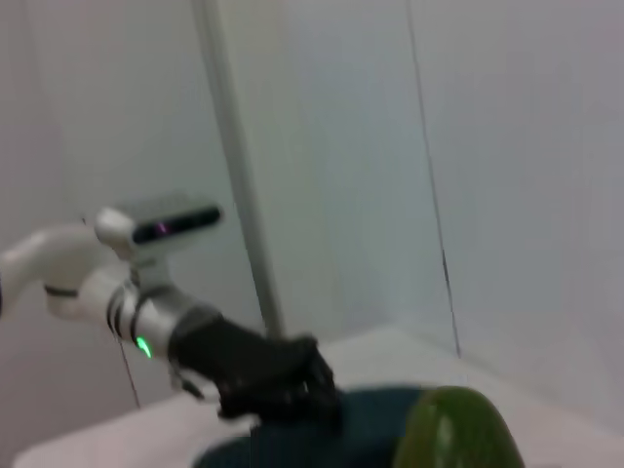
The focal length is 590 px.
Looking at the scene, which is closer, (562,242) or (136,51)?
(562,242)

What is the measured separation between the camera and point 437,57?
2.280ft

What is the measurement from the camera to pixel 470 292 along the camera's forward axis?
767mm

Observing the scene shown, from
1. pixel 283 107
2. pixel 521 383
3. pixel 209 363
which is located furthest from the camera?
pixel 283 107

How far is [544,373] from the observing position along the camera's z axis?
0.688 m

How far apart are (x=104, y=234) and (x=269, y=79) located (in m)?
0.702

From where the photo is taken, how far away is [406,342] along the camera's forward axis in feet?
2.925

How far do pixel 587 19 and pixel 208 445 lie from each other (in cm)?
60.0

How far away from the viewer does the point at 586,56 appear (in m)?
0.519

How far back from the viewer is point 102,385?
55.89 inches

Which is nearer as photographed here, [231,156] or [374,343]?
[374,343]

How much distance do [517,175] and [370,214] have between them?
1.119 feet

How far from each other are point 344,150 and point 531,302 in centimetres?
41.2

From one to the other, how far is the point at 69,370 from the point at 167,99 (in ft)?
2.190

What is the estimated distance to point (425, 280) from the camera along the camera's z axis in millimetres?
853

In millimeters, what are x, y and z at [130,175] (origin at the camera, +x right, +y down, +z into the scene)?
(-433, -141, 1362)

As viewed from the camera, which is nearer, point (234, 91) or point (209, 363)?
point (209, 363)

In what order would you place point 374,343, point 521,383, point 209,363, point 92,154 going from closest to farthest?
point 209,363
point 521,383
point 374,343
point 92,154

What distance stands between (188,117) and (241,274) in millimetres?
406

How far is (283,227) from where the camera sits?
1.331 m

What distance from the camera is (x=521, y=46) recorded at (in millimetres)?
580

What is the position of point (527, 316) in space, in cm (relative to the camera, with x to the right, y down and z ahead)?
(24.1, 9.2, 68.3)

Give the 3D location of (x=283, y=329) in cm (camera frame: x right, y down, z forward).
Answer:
(-9.1, 23.8, 151.2)
